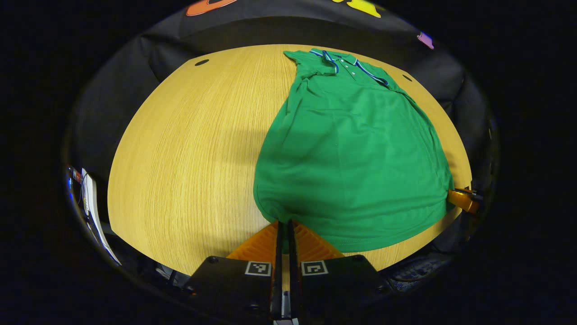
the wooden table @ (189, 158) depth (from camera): 0.158 m
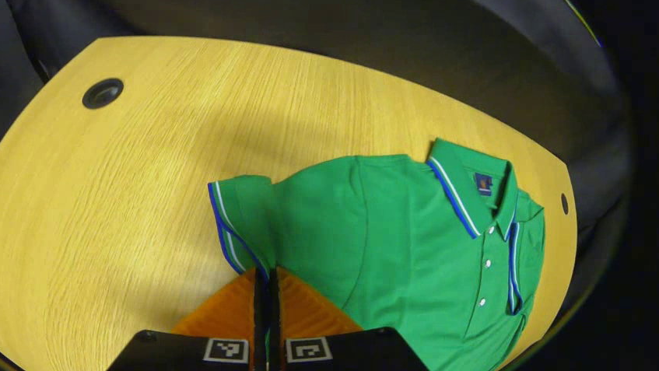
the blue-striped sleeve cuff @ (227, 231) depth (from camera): 0.152 m
